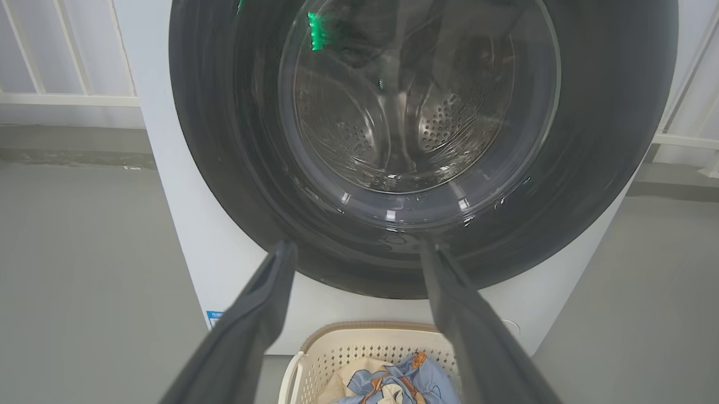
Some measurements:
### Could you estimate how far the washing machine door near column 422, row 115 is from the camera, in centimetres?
Approximately 37.4 centimetres.

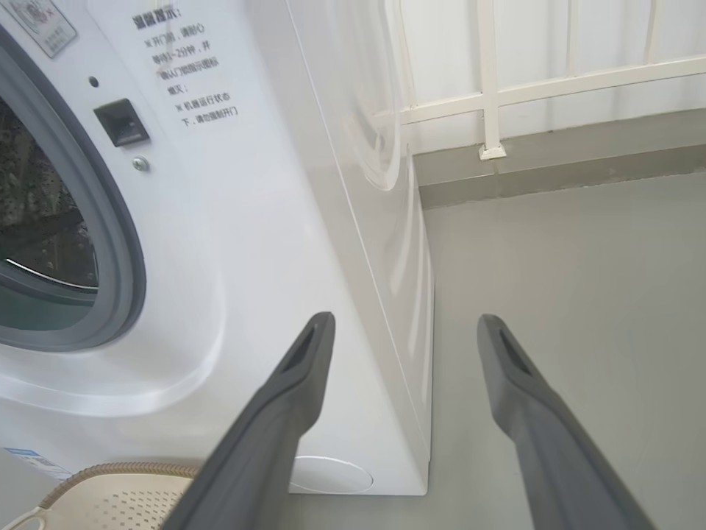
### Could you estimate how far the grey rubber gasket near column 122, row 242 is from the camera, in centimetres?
Approximately 24.8 centimetres.

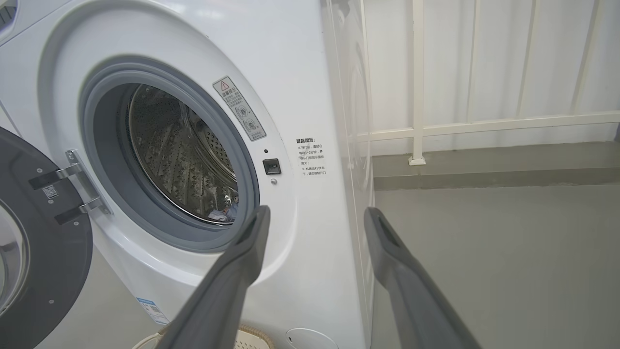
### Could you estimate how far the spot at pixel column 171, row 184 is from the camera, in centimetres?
Approximately 56.7 centimetres.

